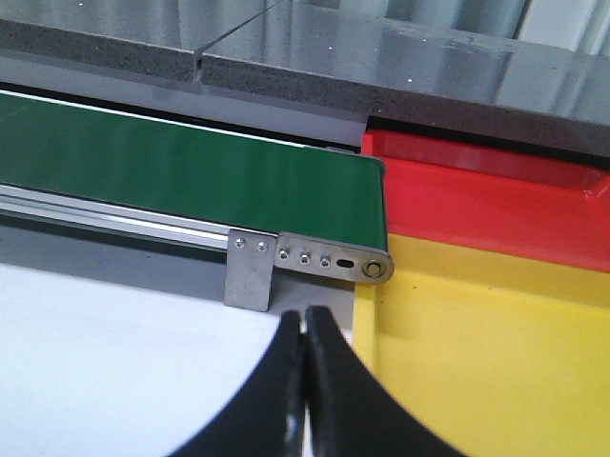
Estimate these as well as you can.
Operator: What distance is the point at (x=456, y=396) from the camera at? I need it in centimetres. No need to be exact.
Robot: About 31 cm.
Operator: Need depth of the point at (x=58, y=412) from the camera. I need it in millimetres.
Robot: About 265 mm.
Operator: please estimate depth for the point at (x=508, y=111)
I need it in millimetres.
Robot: About 568 mm.
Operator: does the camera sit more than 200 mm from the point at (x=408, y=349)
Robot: Yes.
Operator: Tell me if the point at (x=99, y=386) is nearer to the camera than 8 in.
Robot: No.
